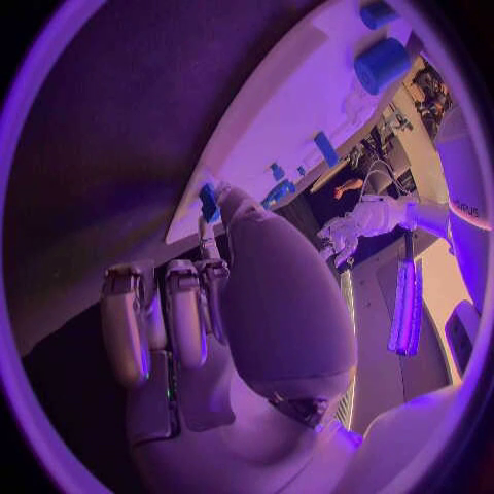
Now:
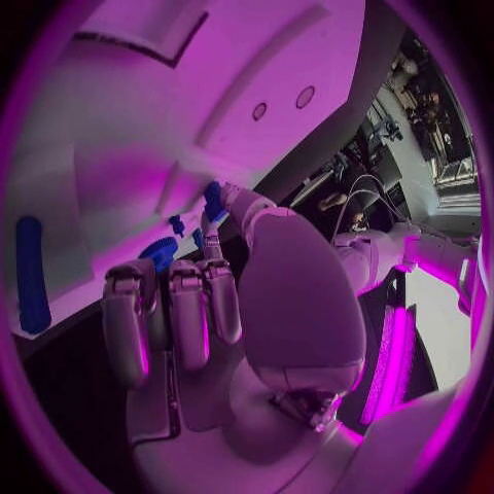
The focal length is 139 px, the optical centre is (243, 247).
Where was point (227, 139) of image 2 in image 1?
[337, 137]
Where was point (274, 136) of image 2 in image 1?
[343, 137]
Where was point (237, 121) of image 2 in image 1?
[342, 132]
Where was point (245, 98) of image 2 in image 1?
[348, 126]
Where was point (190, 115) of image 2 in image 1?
[337, 128]
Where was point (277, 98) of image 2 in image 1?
[352, 125]
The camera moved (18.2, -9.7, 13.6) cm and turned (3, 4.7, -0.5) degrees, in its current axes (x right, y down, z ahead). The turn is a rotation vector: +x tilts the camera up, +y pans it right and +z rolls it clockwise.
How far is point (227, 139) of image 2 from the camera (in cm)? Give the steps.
Same point in image 1: (337, 137)
Lens distortion: too large to triangulate
Depth ≈ 9.2 cm
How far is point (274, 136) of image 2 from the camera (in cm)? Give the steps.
Same point in image 1: (343, 137)
Lens distortion: too large to triangulate
Depth ≈ 12.4 cm
